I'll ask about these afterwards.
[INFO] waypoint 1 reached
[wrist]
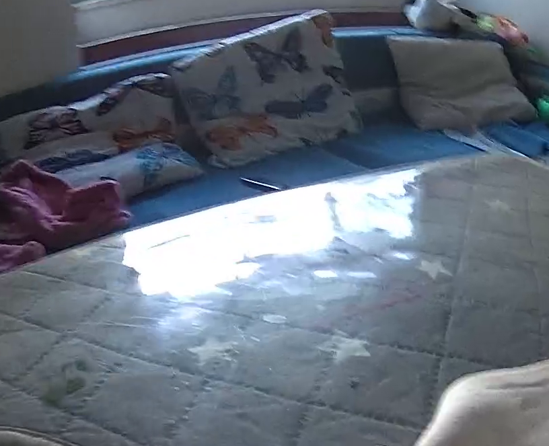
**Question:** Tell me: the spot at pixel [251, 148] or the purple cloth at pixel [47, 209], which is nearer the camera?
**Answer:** The purple cloth at pixel [47, 209]

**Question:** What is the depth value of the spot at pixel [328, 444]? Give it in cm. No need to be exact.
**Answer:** 20 centimetres

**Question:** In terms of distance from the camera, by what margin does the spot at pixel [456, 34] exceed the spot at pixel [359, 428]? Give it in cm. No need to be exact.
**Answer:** 191 centimetres

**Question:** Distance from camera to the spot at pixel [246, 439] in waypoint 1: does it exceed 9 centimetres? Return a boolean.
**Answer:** True

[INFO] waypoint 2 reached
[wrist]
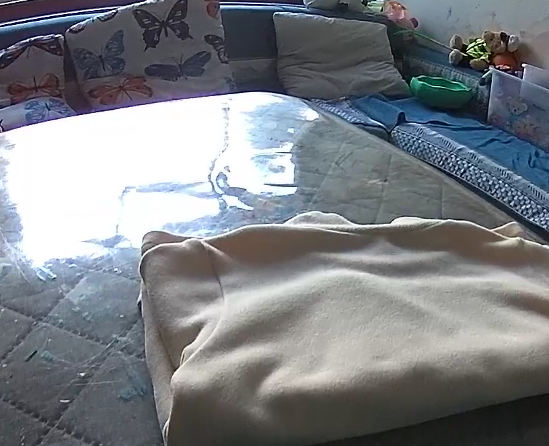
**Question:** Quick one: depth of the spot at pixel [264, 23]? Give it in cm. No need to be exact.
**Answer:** 213 centimetres

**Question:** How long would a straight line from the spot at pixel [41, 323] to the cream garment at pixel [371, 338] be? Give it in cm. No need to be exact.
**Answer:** 18 centimetres

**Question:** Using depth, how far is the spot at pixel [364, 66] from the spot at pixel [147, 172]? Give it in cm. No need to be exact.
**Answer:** 199 centimetres

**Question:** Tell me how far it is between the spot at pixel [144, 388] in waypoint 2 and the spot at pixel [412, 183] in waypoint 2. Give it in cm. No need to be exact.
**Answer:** 34 centimetres

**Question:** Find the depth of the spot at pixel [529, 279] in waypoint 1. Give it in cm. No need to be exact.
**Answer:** 31 centimetres

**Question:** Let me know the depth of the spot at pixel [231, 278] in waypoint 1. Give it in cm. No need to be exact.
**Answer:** 34 centimetres

